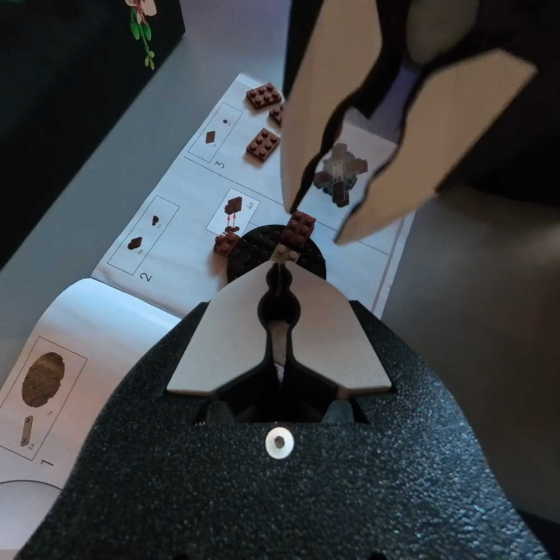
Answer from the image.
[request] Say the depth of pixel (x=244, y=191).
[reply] 0.169 metres
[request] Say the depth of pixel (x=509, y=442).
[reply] 0.150 metres
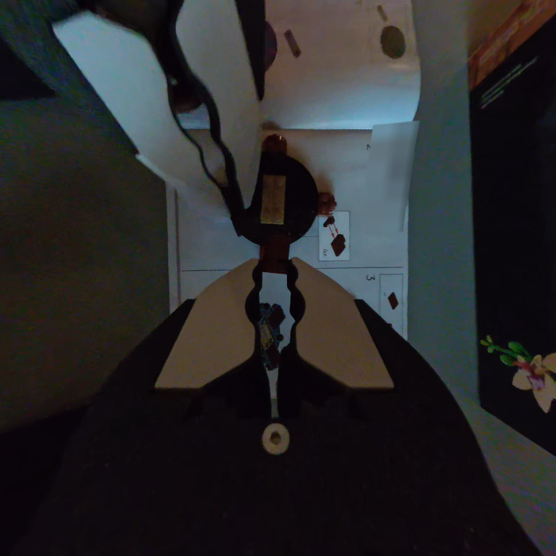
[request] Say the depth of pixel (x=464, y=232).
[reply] 0.175 metres
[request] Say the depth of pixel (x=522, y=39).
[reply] 0.134 metres
